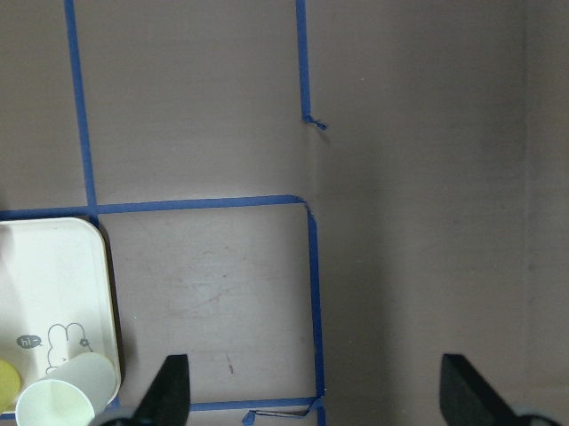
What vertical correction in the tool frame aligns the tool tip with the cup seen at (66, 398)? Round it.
7 in down
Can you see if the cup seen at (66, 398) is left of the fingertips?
yes
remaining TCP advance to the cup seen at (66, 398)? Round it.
11 in
